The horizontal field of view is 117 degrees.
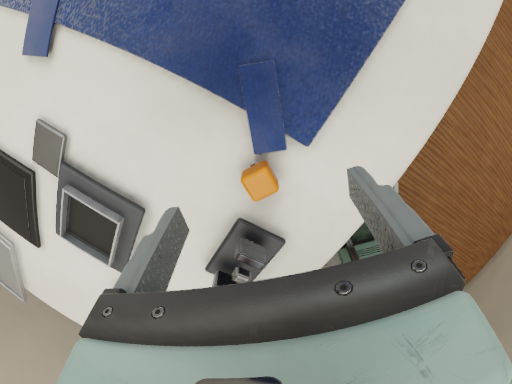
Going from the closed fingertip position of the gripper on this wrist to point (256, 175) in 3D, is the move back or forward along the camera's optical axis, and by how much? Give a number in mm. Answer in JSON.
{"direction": "forward", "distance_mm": 65}

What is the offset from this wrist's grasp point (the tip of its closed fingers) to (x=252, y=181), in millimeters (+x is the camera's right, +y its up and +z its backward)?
(-8, 15, -68)

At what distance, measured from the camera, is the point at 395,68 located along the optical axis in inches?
7.41

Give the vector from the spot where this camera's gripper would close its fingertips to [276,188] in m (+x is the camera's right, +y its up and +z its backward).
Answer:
(0.014, 0.009, -0.071)

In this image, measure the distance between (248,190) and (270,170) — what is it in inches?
1.05

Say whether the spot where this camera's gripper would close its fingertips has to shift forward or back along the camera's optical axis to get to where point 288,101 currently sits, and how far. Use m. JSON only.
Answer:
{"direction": "forward", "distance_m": 0.050}

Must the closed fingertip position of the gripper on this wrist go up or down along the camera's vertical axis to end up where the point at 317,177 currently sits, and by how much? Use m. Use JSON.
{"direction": "up", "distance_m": 0.020}

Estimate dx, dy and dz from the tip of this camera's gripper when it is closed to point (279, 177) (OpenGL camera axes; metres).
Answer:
(0.018, 0.020, -0.089)

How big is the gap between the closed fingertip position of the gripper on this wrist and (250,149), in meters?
0.09

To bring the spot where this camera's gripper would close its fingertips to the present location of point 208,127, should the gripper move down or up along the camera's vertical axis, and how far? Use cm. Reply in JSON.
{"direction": "up", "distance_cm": 6.5}

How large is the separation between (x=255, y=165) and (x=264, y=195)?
0.03 metres

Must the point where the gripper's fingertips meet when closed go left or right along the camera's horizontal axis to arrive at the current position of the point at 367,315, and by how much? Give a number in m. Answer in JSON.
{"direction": "right", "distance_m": 0.020}

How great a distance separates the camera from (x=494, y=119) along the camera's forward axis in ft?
2.82

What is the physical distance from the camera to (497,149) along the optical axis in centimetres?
93.2

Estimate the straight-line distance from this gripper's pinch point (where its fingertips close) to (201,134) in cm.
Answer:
10.7

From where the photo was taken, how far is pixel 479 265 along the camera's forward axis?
1.34 m

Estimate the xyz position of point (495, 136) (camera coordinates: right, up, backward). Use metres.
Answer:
(1.310, 0.304, -0.900)

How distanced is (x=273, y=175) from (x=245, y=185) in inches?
1.06

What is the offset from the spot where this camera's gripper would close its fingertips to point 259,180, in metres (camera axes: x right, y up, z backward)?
(-0.001, 0.016, -0.067)

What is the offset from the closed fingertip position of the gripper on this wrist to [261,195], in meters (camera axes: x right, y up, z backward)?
(0.000, 0.003, -0.074)
